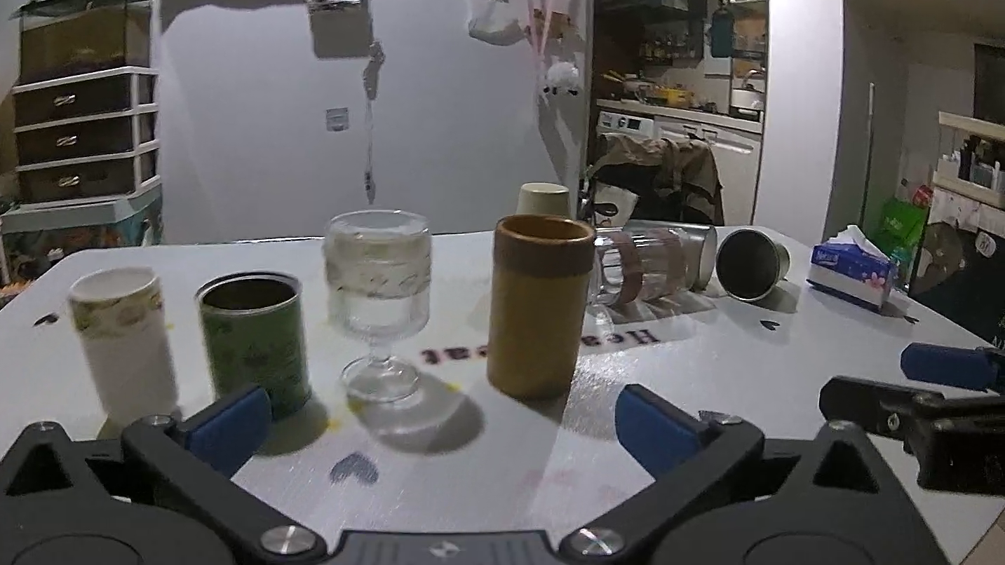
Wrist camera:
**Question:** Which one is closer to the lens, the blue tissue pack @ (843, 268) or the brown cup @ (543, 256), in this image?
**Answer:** brown cup

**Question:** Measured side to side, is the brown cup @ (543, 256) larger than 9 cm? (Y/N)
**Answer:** N.

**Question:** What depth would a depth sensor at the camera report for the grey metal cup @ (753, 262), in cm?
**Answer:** 52.9

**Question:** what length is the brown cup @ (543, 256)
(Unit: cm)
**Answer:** 13.3

